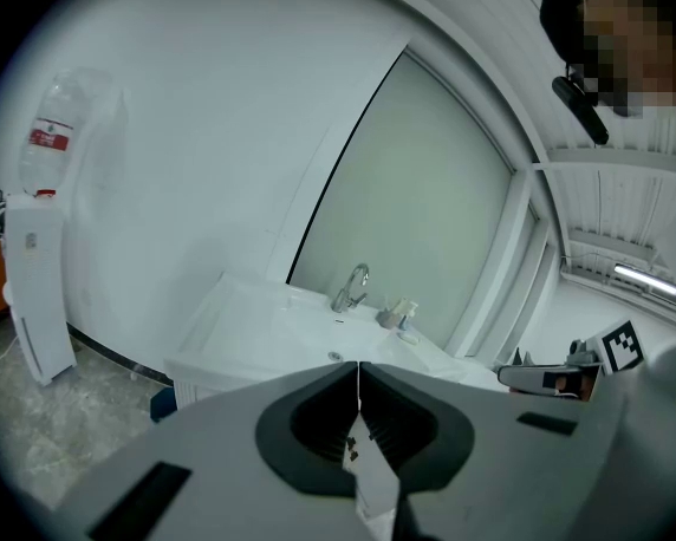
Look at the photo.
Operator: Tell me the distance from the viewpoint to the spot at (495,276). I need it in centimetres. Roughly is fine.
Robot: 124 cm from the camera.
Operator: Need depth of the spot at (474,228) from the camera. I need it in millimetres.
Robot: 1215 mm or so.
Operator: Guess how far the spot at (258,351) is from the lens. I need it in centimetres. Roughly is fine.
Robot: It's 40 cm away.
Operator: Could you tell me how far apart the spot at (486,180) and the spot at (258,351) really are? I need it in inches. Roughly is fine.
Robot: I get 75 in.
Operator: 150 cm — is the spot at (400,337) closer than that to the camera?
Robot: yep
